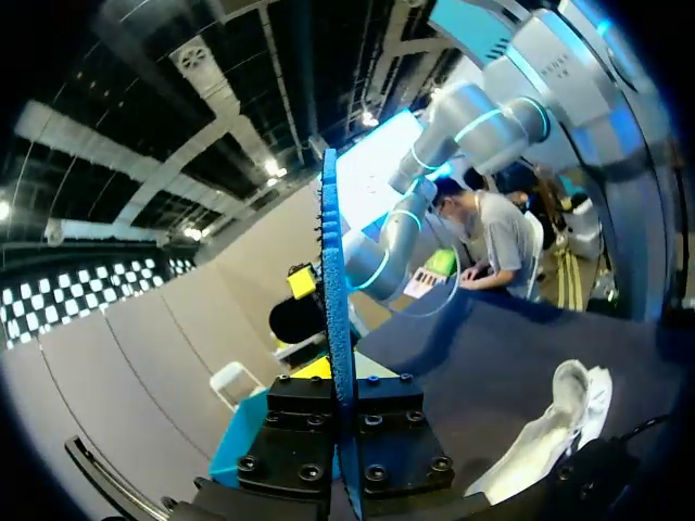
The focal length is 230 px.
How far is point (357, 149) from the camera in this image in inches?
69.94

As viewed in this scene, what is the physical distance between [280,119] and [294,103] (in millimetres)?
537

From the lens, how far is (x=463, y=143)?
0.341m

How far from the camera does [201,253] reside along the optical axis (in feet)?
21.701

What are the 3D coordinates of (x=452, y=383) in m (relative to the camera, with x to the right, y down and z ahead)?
(0.252, 0.279, 0.451)

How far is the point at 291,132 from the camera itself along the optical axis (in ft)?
16.852

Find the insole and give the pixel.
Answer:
(540, 443)

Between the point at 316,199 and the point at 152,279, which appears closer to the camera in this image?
the point at 316,199

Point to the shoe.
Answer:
(554, 424)

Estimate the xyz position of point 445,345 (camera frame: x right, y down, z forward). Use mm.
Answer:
(295, 236, 605)

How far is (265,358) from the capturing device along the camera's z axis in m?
2.504

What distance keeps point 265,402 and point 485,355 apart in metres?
0.707

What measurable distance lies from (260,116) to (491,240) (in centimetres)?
517.1

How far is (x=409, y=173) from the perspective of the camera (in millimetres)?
608

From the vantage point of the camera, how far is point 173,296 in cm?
195.3

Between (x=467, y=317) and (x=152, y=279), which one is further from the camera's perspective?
(x=152, y=279)

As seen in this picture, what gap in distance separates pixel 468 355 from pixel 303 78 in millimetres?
5428

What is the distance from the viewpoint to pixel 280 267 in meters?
2.414

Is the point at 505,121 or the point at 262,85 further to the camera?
the point at 262,85
